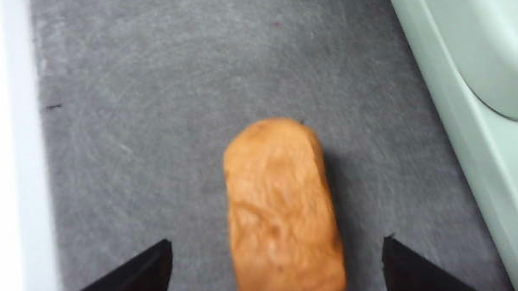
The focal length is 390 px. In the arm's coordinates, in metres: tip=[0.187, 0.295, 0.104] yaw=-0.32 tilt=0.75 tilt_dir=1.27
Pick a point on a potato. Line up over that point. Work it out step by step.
Potato: at (283, 221)
Spot straight below the gripper: (279, 265)
Gap right in the picture: about 0.001 m
Gap up in the picture: about 0.018 m
Picture right, in the arm's axes = (cos(yaw), sin(yaw)) = (cos(-0.32), sin(-0.32)) = (0.949, -0.315)
Picture up, in the arm's axes = (-sin(yaw), cos(yaw)) = (0.315, 0.949)
Move = gap right * picture right + gap up * picture up = 0.001 * (0.949, -0.315) + 0.018 * (0.315, 0.949) = (0.007, 0.017) m
New position = tip + move = (0.187, 0.295) + (0.007, 0.017) = (0.194, 0.312) m
Distance to move = sqrt(0.007^2 + 0.017^2) = 0.018 m
Lined up before the move (within 0.02 m)? 0.018 < 0.02, so yes
